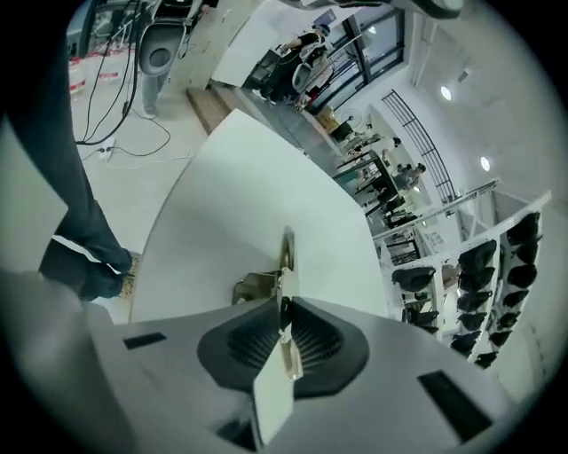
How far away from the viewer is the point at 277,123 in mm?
1717

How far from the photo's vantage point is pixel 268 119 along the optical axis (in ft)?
5.307

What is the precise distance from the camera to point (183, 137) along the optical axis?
853 mm

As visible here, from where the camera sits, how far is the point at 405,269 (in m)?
0.632

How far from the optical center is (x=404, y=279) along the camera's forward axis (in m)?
0.608

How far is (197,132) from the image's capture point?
3.143 ft

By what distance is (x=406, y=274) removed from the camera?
23.83 inches
